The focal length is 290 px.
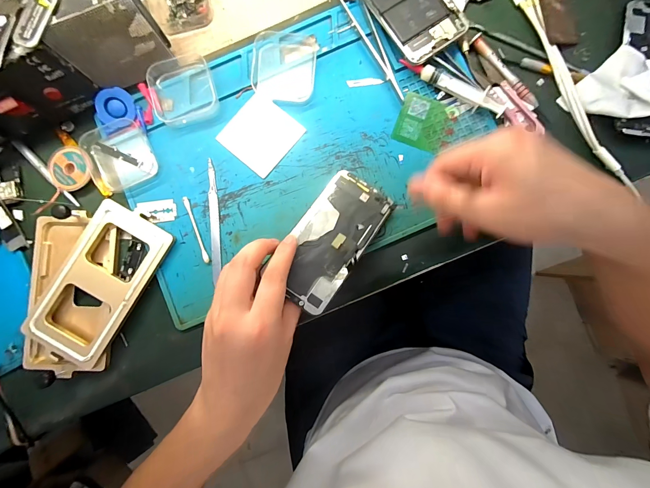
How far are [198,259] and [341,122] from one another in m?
0.206

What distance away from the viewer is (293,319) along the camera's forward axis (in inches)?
9.97

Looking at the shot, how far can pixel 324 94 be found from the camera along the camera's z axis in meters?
0.305

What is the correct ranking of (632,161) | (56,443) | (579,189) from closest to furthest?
(579,189)
(632,161)
(56,443)

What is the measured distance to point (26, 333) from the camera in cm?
28.5

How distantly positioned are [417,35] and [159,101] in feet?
0.892

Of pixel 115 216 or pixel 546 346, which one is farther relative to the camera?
pixel 546 346

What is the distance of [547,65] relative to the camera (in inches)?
11.52

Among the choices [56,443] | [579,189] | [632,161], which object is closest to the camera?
[579,189]

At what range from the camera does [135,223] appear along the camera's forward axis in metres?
0.296

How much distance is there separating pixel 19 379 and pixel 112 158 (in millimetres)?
242

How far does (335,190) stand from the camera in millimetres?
290

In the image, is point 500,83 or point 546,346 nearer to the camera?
point 500,83

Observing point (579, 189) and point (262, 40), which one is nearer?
point (579, 189)

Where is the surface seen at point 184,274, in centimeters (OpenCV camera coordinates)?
(-14.6, 3.2, 30.2)

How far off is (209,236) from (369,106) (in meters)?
0.215

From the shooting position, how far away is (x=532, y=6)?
298mm

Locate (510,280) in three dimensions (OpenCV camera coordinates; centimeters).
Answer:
(34.8, 6.9, 54.4)

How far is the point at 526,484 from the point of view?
221 mm

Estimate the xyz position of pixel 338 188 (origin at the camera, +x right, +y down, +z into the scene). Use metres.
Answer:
(0.013, -0.056, 0.291)

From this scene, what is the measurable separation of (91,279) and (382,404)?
0.342 metres

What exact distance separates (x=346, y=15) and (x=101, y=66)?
0.246 metres

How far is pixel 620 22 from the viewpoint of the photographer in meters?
0.295
